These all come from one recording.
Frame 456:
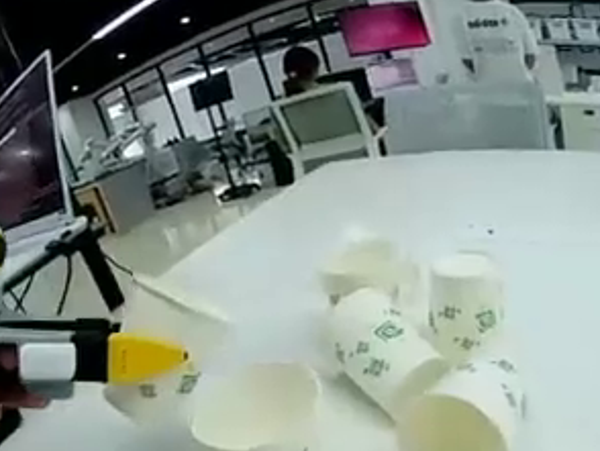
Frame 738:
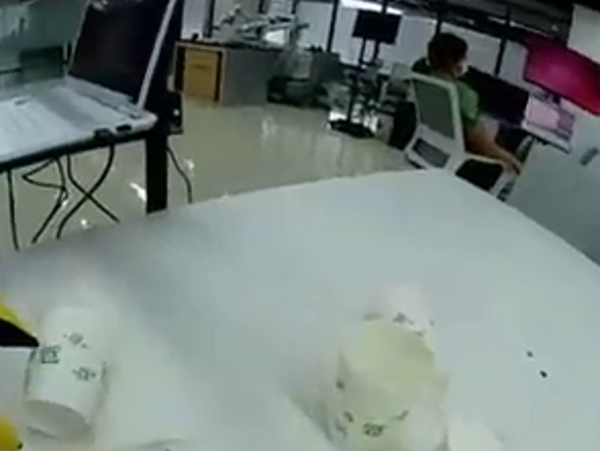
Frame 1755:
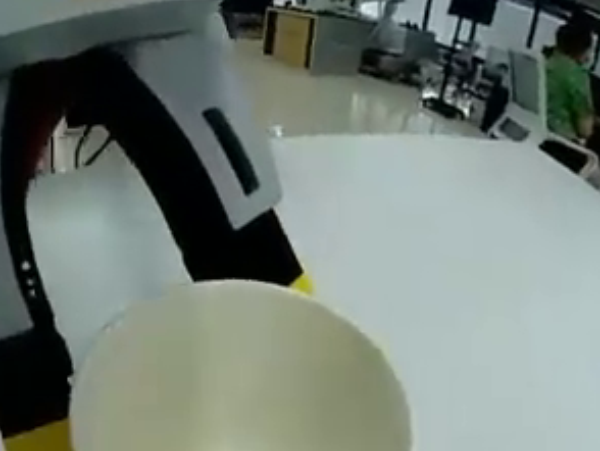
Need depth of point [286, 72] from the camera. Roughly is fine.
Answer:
~4357 mm
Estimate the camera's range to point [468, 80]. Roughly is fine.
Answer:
~4323 mm
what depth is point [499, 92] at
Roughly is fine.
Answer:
~3576 mm
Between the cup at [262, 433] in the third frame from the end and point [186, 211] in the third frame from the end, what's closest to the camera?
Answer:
the cup at [262, 433] in the third frame from the end
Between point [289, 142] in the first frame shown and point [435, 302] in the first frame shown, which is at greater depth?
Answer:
point [289, 142] in the first frame shown
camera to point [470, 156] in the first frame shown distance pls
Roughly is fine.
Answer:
~1039 mm
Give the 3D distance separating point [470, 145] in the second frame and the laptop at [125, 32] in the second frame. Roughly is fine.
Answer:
~1802 mm
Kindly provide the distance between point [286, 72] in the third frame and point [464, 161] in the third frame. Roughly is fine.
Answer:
~4008 mm
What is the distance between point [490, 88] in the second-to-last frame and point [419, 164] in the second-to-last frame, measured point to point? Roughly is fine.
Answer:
~2639 mm
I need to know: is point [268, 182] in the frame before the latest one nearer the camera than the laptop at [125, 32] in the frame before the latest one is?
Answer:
no
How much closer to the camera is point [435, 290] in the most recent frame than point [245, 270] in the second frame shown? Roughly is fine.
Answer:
147 mm
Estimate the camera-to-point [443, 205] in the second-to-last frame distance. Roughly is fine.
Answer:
~874 mm
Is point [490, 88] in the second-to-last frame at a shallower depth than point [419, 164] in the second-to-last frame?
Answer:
no
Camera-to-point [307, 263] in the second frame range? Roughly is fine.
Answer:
~540 mm
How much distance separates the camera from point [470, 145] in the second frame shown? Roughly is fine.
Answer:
~1947 mm
